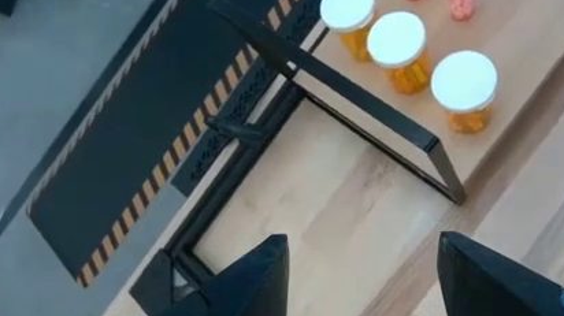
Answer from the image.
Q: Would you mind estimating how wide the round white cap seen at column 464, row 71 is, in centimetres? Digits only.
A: 4.5
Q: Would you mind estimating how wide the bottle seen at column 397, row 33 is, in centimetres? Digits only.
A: 3.9
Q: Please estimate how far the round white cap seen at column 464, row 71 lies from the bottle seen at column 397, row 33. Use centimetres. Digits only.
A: 6.2
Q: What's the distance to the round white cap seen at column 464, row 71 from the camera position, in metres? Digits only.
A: 0.315
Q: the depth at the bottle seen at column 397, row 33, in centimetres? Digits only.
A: 34.1
